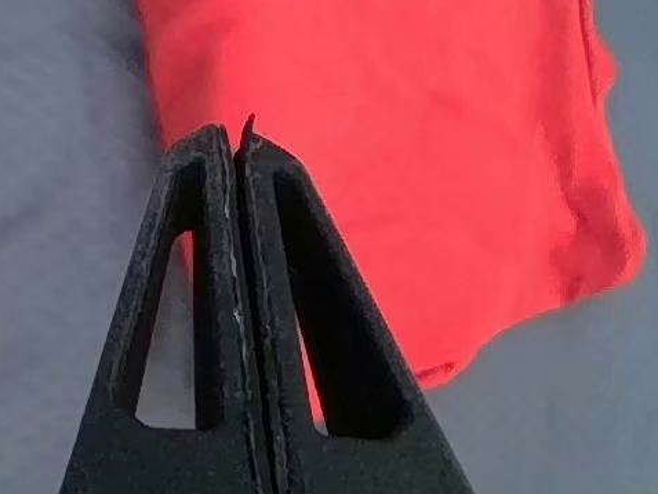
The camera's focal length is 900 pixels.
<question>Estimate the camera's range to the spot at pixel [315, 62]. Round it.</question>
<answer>Around 31 cm.</answer>
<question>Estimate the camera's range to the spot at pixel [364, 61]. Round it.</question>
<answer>Around 32 cm.</answer>
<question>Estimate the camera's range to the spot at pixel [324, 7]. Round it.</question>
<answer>Around 31 cm.</answer>
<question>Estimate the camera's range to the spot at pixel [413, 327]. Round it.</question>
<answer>Around 35 cm.</answer>
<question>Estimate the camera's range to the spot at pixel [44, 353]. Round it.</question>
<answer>Around 28 cm.</answer>
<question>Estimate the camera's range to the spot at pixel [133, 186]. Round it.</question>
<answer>Around 29 cm.</answer>
